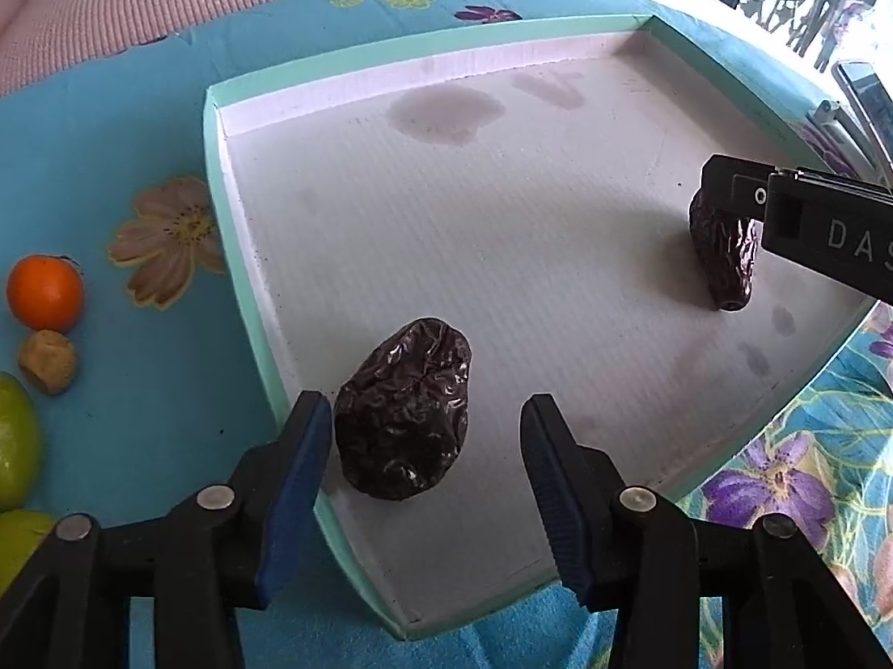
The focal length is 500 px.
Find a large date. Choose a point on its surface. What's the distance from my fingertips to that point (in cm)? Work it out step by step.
Where the fingertips would meet: pixel (420, 402), depth ≈ 13.1 cm
Large date: pixel (403, 409), depth ≈ 12.0 cm
Forward = object depth - fingertip depth = 12.0 - 13.1 = -1.1 cm
Right of the fingertips ≈ -0.4 cm
Down from the fingertips ≈ -0.1 cm
Straight-line distance = √(forward² + right² + down²) = √((-1.1)² + (-0.4)² + (-0.1)²) = 1.2 cm
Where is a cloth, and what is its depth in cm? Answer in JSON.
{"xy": [9, 157], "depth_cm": 22.4}
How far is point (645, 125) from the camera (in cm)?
25.0
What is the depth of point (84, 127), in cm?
23.9
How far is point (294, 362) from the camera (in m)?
0.16
